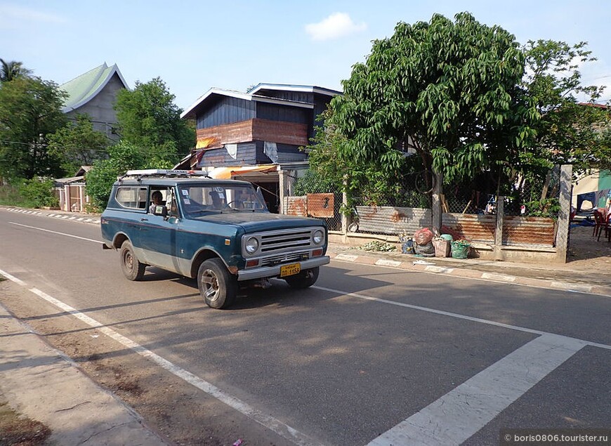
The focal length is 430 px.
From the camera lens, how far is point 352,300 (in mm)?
6734

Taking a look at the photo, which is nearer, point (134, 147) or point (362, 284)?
point (362, 284)

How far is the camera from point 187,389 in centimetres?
379

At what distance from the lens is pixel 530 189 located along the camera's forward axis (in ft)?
34.9

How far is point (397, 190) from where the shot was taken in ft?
40.8

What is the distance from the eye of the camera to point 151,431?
3.05m

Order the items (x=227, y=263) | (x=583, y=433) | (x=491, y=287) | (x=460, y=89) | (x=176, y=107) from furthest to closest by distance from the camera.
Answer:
(x=176, y=107), (x=460, y=89), (x=491, y=287), (x=227, y=263), (x=583, y=433)

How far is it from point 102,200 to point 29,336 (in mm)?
23651

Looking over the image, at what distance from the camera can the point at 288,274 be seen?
6332mm

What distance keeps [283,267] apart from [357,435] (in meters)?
3.38

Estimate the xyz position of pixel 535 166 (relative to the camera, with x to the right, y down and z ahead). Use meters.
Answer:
(5.57, -1.36, 10.49)

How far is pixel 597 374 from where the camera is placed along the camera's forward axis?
13.0 feet

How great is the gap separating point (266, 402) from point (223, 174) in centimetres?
1583

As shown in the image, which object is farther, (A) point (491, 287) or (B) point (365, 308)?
(A) point (491, 287)

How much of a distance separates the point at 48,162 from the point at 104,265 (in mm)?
38638

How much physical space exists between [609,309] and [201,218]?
616 centimetres

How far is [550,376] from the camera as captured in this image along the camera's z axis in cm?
396

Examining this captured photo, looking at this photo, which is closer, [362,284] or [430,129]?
[362,284]

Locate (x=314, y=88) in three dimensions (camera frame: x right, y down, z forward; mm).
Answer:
(471, -6702, 21531)

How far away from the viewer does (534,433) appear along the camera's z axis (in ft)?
10.0

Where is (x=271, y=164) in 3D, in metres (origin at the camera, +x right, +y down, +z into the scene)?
(-1.57, -2.73, 20.03)

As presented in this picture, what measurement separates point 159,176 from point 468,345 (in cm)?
638

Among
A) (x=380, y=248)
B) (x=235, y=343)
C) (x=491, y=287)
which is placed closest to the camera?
(x=235, y=343)
